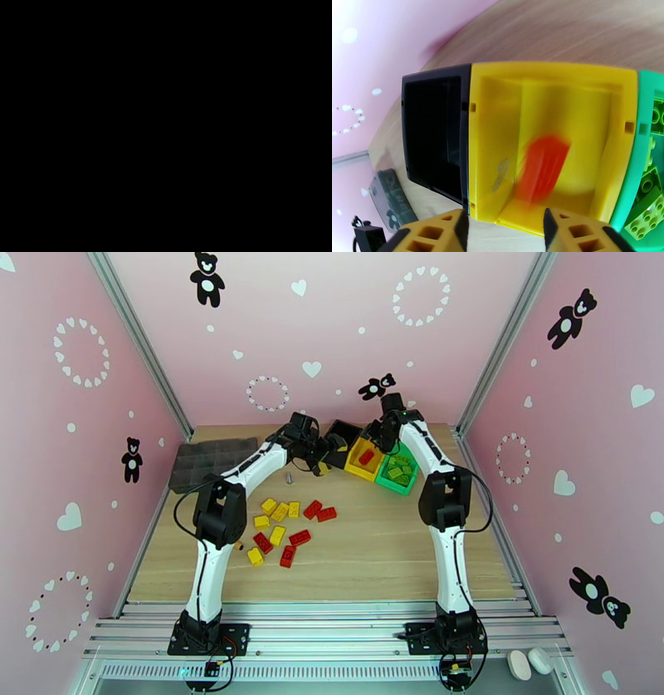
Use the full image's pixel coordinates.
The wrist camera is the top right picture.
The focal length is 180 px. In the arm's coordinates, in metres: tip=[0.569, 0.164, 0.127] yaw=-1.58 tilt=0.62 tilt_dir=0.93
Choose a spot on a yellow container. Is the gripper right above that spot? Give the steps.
Yellow container: pixel (498, 124)
Spot straight below the gripper: (555, 164)
Error right in the picture ~ -0.043 m
Error up in the picture ~ 0.046 m
Picture right, in the arm's axes = (cos(yaw), sin(yaw)) = (cos(-1.58), sin(-1.58)) = (-0.009, -1.000)
Picture up, in the arm's axes = (-sin(yaw), cos(yaw)) = (1.000, -0.009)
Move = error right * picture right + error up * picture up = -0.043 * (-0.009, -1.000) + 0.046 * (1.000, -0.009) = (0.046, 0.043) m
New position = tip + move = (0.569, 0.164) + (0.046, 0.043) = (0.615, 0.207) m
Length of the move = sqrt(0.046**2 + 0.043**2) = 0.063 m
Lined up (within 0.02 m)? 0.063 >= 0.02, so no
